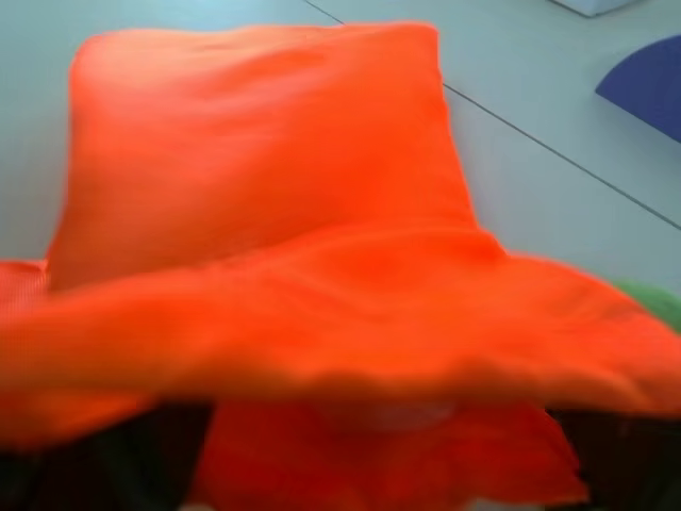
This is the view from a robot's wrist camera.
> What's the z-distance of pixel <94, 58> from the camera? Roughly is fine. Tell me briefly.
Somewhere near 0.17 meters.
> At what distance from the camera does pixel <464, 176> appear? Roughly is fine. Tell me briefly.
Depth: 0.18 meters.
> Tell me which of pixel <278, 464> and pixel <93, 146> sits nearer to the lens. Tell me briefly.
pixel <278, 464>
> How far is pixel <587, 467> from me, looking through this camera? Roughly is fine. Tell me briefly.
Estimated at 0.07 meters.
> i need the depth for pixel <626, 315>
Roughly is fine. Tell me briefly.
Approximately 0.10 meters.
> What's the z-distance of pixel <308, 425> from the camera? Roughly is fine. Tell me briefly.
About 0.10 meters.
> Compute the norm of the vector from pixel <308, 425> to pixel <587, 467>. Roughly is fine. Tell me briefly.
Roughly 0.06 meters.
